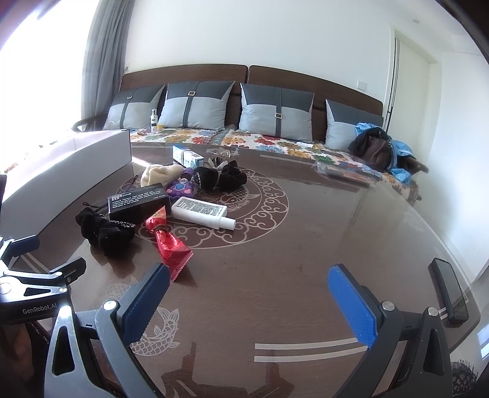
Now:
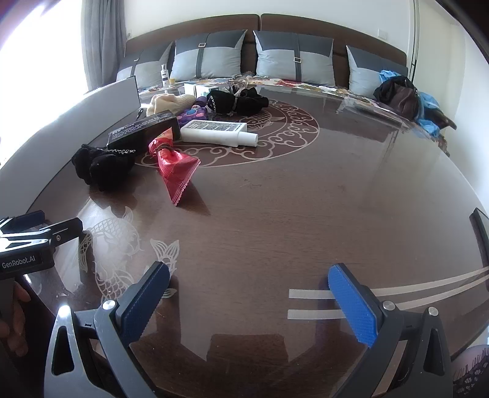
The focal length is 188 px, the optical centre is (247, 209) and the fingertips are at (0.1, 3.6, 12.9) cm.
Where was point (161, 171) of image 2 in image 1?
[160, 253]
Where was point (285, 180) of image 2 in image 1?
[254, 263]
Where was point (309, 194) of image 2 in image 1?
[272, 275]
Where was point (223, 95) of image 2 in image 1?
[208, 172]
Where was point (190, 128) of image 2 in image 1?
[180, 208]
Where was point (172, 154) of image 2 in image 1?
[167, 236]
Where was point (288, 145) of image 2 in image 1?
[260, 227]
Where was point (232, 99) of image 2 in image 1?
[215, 176]
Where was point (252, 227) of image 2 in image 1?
[229, 302]
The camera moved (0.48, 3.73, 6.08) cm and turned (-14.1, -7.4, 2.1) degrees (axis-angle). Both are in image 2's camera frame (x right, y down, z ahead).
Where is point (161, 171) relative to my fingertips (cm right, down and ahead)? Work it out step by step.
Match in image 1: (160, 253)
Lens distortion: too large to triangulate
Depth ≈ 15.5 cm
Right of the camera ≈ -7.8 cm
Down from the camera ≈ -3.5 cm
From the fingertips = (right, down, depth) - fingertips = (-7.8, -3.5, 15.5) - (0.1, 3.6, 12.9) = (-7.9, -7.1, 2.6) cm
If I closed now, would that point be between the fingertips? no
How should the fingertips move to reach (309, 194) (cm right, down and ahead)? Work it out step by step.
Match in image 1: (272, 275)
Lens distortion: too large to triangulate
Depth ≈ 16.4 cm
Right of the camera ≈ 5.6 cm
Down from the camera ≈ -1.4 cm
From the fingertips = (right, down, depth) - fingertips = (5.6, -1.4, 16.4) - (0.1, 3.6, 12.9) = (5.5, -5.0, 3.5) cm
If I closed now, would that point be between the fingertips? no
